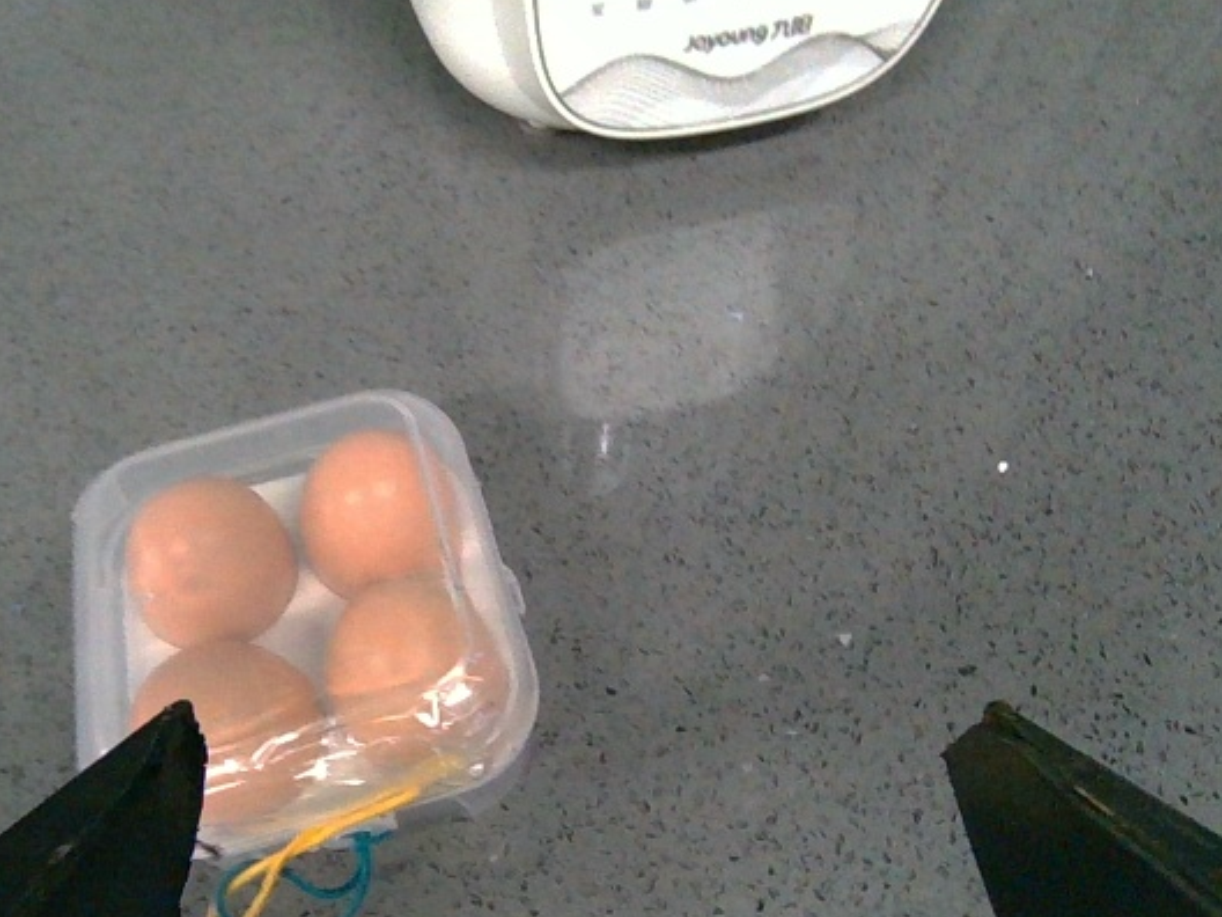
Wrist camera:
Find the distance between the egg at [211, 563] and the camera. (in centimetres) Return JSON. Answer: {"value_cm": 21.6}
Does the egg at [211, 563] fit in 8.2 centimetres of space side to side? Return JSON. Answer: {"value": true}
